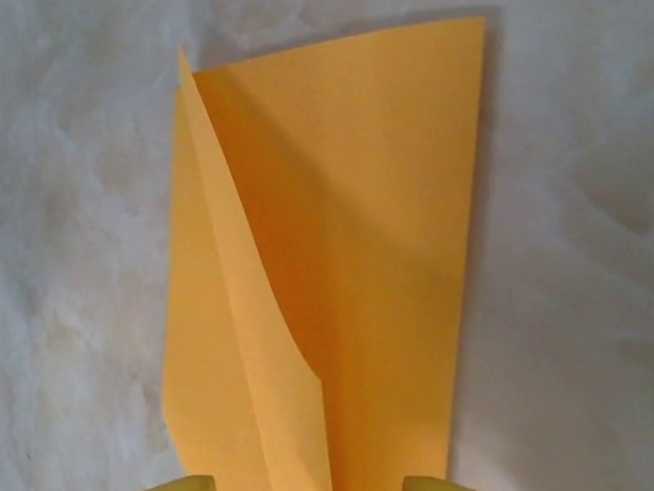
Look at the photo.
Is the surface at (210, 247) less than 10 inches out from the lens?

Yes

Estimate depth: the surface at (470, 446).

4.1 inches

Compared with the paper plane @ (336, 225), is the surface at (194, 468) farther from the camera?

Yes

